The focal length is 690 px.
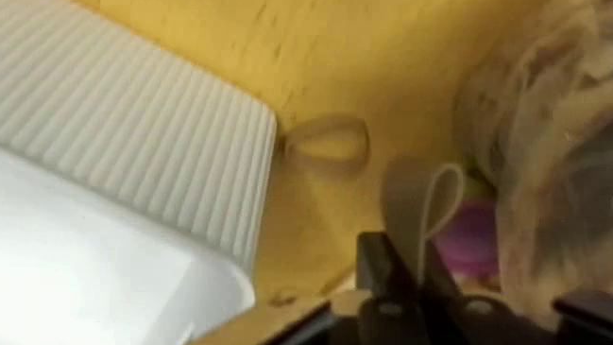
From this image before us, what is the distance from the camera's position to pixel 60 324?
0.506 m

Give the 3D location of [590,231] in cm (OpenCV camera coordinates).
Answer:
(8.3, 1.7, 20.5)

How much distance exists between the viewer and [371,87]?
385 millimetres

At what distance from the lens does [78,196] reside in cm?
25.2

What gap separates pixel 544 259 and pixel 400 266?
79 millimetres

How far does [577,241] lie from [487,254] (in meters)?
0.174

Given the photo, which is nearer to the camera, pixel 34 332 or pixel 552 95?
pixel 552 95

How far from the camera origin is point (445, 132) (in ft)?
1.295

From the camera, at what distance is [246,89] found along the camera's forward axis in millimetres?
394

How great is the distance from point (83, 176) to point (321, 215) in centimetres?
20.3

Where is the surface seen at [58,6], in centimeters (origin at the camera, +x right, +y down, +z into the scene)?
(-12.9, -8.6, 35.9)

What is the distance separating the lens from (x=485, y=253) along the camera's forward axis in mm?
375

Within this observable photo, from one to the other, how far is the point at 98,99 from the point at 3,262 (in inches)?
9.28

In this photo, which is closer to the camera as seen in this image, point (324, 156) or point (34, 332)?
point (324, 156)

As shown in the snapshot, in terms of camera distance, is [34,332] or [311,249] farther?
[34,332]

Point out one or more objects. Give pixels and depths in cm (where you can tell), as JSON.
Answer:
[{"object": "white bin", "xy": [84, 87], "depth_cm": 30.9}, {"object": "tan rubber band", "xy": [403, 198]}]

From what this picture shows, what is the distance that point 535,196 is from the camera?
23.7cm

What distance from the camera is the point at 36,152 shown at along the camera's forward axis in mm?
255
